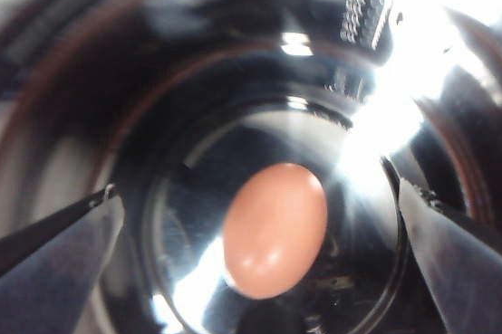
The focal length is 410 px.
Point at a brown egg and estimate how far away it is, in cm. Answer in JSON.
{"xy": [274, 225], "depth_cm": 16.7}
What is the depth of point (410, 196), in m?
0.128
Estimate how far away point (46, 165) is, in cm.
17.4
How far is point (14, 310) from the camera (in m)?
0.081
